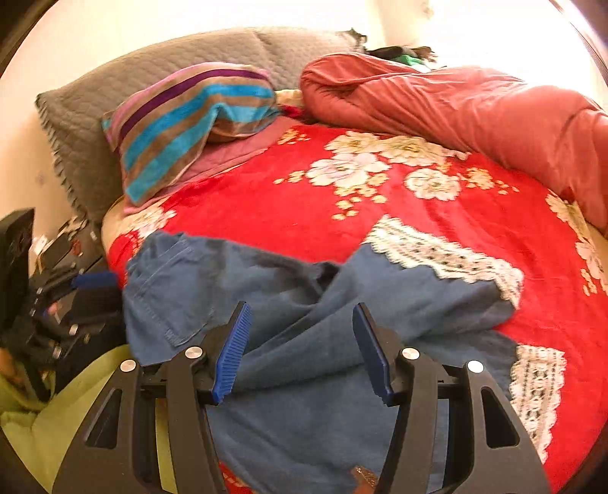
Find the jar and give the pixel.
I can't tell, because I don't see any jar.

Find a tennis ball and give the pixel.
I can't tell, because I don't see any tennis ball.

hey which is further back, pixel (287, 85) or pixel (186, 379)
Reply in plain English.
That's pixel (287, 85).

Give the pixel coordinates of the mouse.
I can't answer that: there isn't a mouse in the photo.

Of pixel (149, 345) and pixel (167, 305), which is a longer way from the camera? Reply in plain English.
Pixel (167, 305) is further away.

